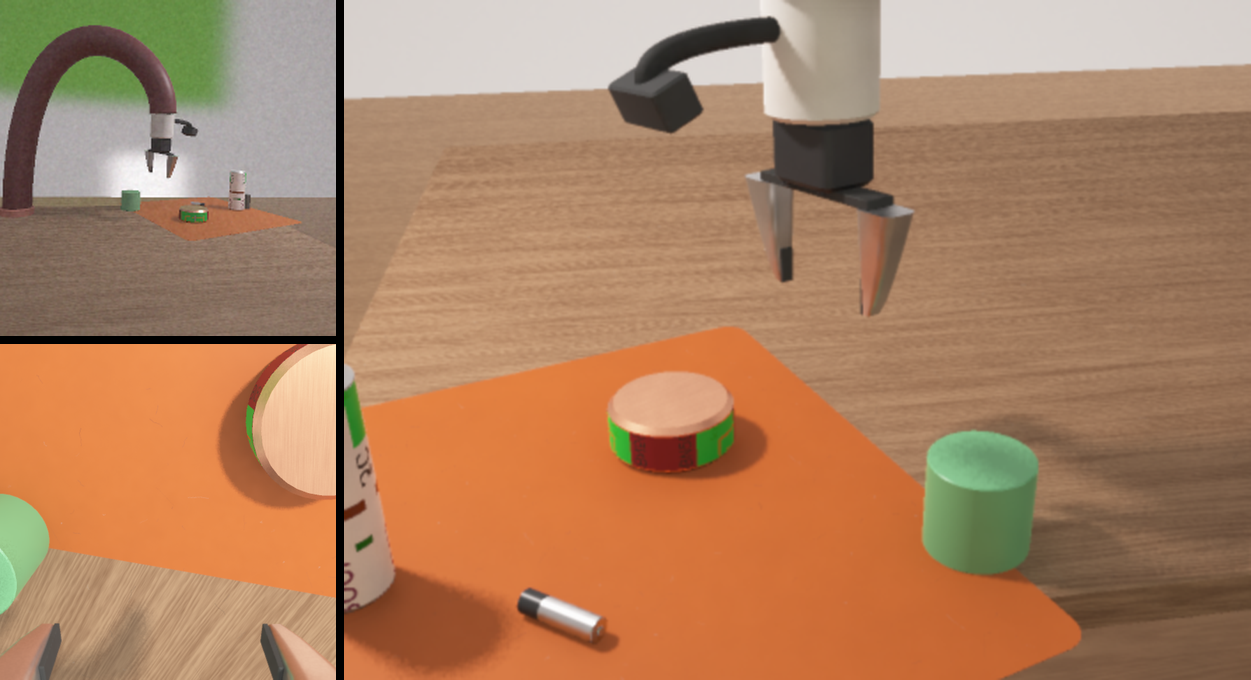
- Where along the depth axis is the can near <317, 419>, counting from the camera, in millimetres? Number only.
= 202
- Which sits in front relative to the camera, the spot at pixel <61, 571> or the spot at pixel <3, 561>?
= spot at pixel <3, 561>
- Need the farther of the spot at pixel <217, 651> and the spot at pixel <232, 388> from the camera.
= spot at pixel <217, 651>
